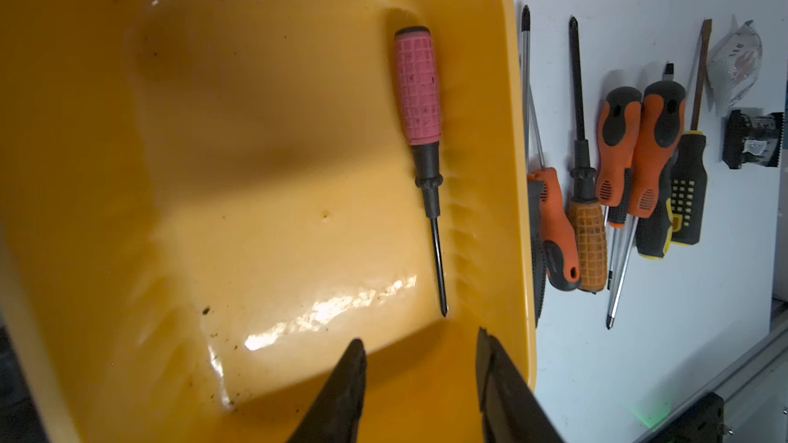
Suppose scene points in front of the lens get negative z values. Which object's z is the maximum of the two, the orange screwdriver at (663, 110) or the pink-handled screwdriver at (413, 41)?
the pink-handled screwdriver
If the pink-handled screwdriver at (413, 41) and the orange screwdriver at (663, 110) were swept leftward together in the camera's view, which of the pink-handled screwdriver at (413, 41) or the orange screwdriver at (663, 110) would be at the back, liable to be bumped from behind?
the orange screwdriver
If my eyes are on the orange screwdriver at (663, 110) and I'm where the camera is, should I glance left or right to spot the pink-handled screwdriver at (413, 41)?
left
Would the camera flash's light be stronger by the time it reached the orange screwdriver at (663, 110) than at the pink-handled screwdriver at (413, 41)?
no
